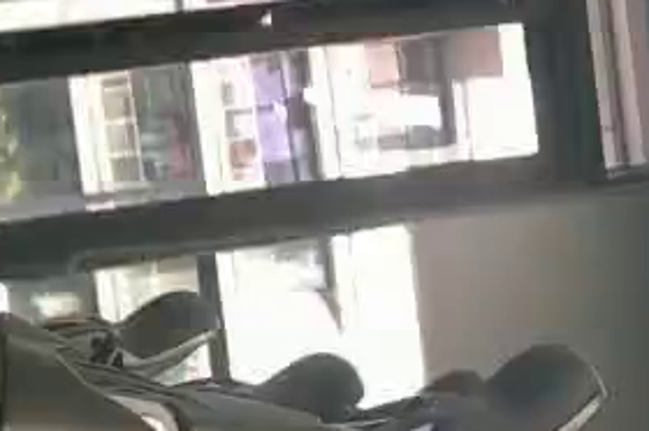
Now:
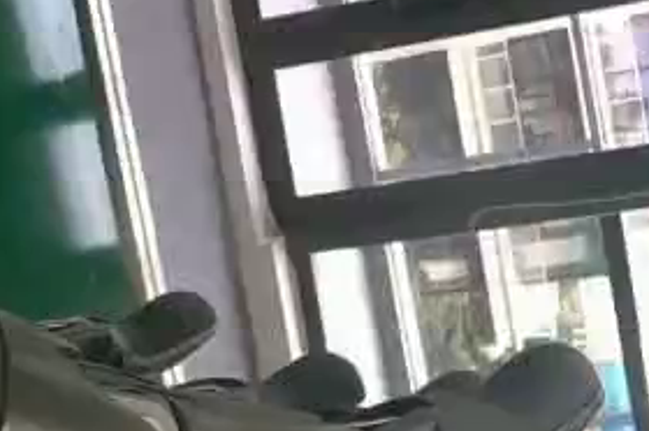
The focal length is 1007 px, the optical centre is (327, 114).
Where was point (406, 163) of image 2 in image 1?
[18, 197]
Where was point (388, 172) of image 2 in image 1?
out of view
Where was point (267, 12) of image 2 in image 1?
out of view
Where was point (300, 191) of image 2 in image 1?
out of view
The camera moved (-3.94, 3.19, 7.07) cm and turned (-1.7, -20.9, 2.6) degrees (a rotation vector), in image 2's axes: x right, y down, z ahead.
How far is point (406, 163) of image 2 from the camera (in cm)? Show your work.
Match in image 1: (18, 197)
Lens distortion: small
Without the rotation = (18, 197) rotated by (1.7, 20.9, -2.6) degrees = (398, 169)
Shift in x = 398 − 406 = -8 px, too small to triangulate
Depth by eye ≈ 262.6 cm
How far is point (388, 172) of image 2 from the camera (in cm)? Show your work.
Match in image 1: out of view, so can't triangulate
Depth by eye ≈ 264.0 cm
